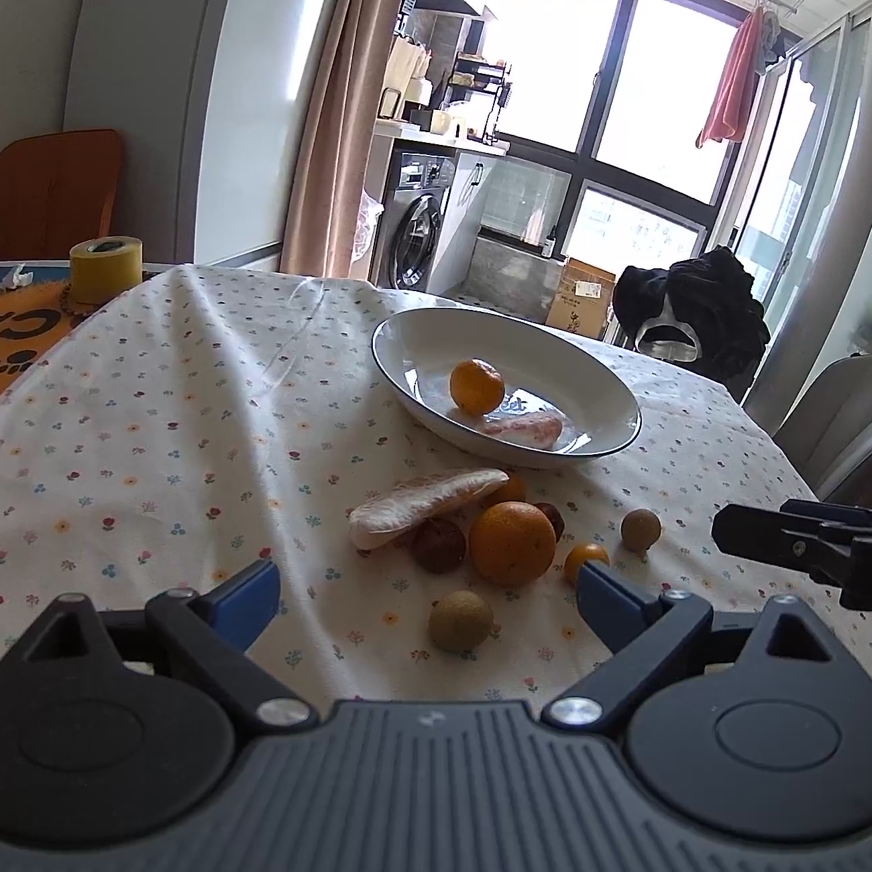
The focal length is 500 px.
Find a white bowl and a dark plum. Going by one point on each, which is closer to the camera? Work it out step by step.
White bowl: pixel (409, 335), depth: about 39.1 cm
Dark plum: pixel (439, 545), depth: about 23.8 cm
Depths: 23.8 < 39.1
Answer: dark plum
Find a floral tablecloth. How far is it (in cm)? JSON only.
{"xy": [134, 436], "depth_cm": 26.4}
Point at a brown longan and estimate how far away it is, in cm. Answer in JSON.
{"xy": [461, 621], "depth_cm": 19.9}
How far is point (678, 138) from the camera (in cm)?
207.3
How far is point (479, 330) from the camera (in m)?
0.433
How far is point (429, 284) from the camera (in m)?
2.310
